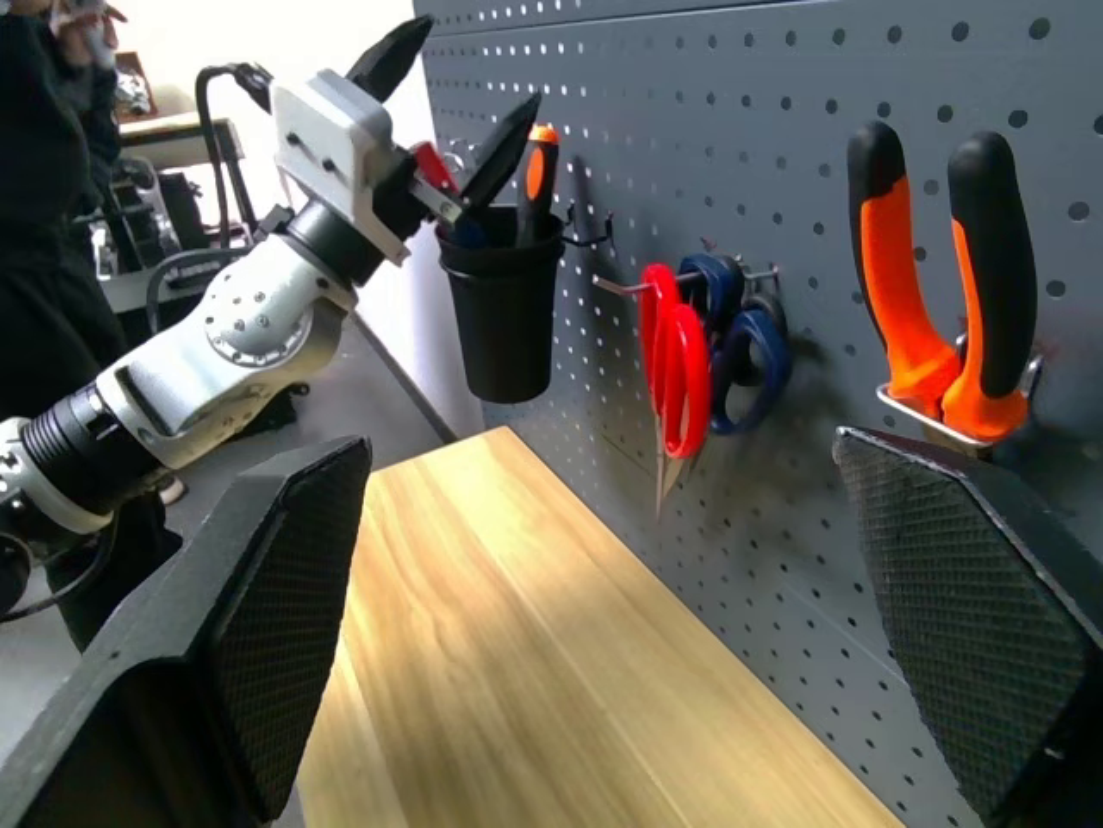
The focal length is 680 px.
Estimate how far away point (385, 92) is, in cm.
33.1
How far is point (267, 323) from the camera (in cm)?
31.4
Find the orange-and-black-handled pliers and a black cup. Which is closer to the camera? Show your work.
Orange-and-black-handled pliers: pixel (974, 397), depth ≈ 20.1 cm
Black cup: pixel (504, 283), depth ≈ 41.7 cm
Comparison: 20.1 < 41.7
Answer: orange-and-black-handled pliers
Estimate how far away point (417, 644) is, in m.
0.53
